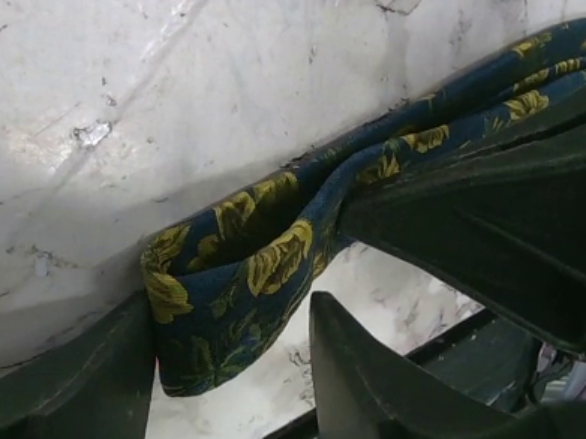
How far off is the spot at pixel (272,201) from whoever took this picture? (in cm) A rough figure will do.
Around 17 cm.
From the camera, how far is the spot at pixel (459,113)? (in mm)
That's 229 mm.
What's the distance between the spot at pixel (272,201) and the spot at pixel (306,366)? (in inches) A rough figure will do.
Around 3 in.
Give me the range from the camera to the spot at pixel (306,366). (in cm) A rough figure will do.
Roughly 22 cm.
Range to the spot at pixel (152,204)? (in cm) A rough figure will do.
The camera is 14 cm from the spot at pixel (152,204).
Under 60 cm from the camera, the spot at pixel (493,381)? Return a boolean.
true
